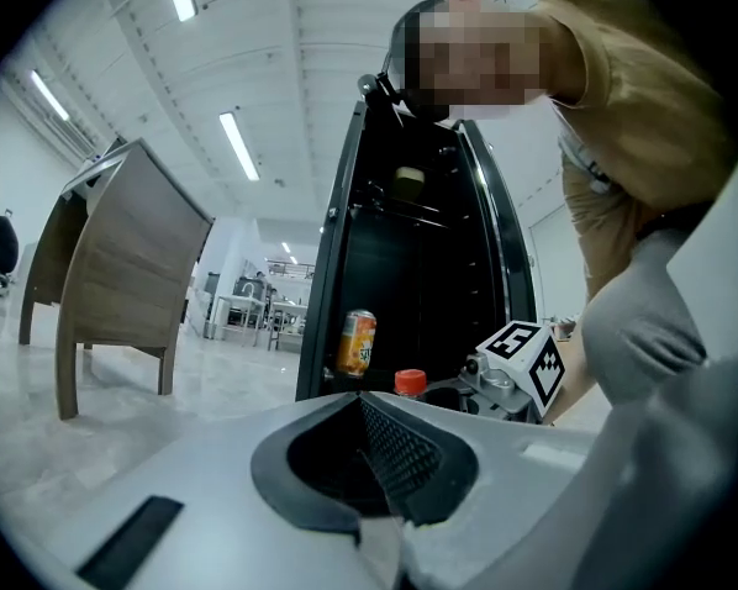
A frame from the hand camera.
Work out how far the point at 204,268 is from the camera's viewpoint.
334.2 centimeters.

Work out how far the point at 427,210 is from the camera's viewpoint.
46.2 centimeters.

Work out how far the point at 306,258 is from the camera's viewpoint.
447.3 centimeters.

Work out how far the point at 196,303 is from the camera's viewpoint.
258.4 centimeters.

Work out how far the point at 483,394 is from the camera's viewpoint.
16.8 centimeters.

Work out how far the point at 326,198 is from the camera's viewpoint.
346.0 centimeters.

